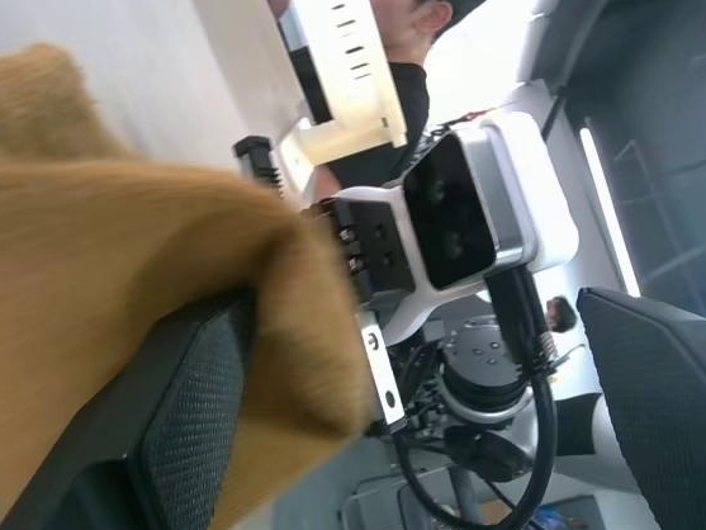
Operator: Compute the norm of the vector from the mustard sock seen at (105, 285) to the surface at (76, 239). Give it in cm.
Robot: 0.9 cm
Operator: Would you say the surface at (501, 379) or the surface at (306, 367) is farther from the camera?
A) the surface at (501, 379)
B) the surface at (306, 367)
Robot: A
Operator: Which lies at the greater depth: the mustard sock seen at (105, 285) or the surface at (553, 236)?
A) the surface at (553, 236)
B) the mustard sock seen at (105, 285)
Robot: A
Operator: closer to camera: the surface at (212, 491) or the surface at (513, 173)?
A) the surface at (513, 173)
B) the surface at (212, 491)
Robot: B
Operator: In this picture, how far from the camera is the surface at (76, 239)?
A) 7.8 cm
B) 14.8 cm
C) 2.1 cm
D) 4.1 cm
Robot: A
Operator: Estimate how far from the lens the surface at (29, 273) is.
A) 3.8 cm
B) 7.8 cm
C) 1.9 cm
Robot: B
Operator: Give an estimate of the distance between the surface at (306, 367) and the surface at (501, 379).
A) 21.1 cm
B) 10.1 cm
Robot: A
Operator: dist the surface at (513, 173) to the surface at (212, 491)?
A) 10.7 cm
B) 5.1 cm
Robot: A
